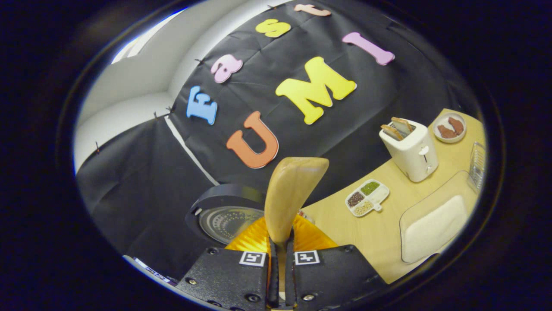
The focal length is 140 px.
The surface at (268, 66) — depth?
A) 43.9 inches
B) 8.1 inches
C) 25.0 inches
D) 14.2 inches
C) 25.0 inches
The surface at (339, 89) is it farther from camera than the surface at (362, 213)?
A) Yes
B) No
A) Yes
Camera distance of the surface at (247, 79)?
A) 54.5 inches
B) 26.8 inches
B) 26.8 inches
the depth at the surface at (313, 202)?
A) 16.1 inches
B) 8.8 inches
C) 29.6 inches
C) 29.6 inches
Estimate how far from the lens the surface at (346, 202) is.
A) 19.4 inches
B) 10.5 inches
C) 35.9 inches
A) 19.4 inches
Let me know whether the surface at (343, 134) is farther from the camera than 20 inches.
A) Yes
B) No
A) Yes
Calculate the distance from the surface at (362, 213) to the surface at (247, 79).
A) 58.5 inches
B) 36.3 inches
B) 36.3 inches
